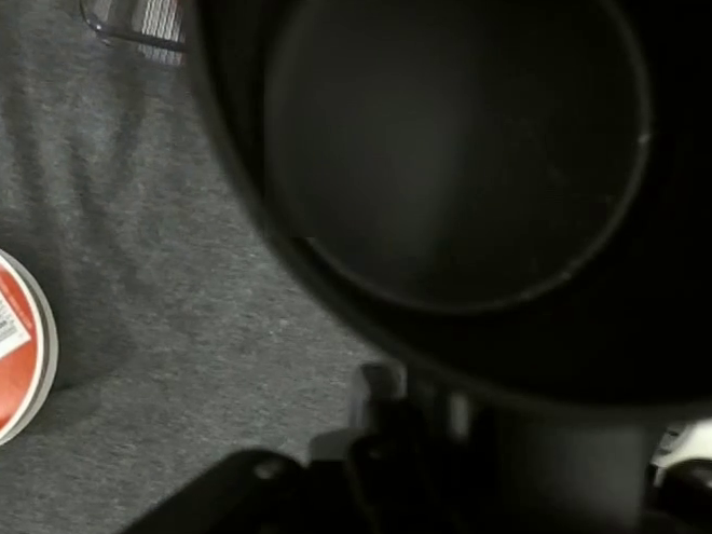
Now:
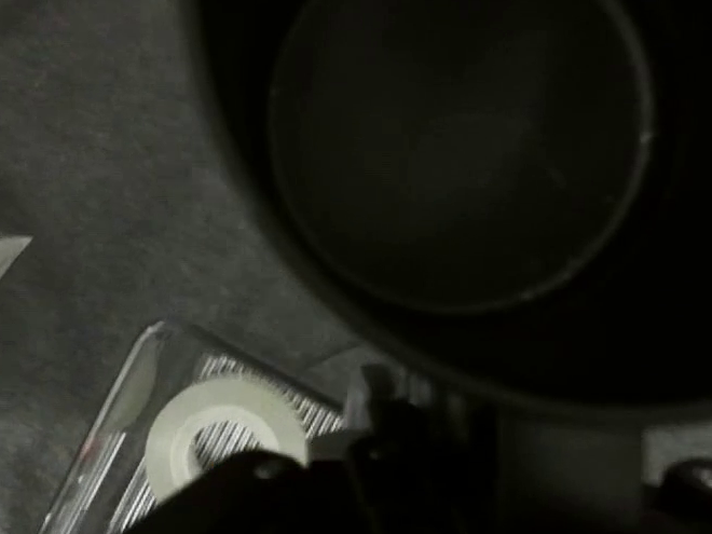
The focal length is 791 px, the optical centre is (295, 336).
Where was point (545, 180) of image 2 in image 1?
moved
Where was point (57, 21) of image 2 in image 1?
out of view
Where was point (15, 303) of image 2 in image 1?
out of view
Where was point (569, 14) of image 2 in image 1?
moved
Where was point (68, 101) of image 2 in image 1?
out of view
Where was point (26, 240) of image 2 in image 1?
out of view
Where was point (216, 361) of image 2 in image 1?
out of view
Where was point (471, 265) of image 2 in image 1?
moved
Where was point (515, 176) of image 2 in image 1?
moved
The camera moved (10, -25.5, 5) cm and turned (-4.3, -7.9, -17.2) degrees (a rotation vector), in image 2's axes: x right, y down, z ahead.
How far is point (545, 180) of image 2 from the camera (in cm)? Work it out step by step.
In image 1: it moved, so can't triangulate
Depth by eye ~ 13.7 cm
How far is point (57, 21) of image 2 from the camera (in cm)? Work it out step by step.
In image 1: out of view, so can't triangulate
Depth by eye ~ 27.0 cm
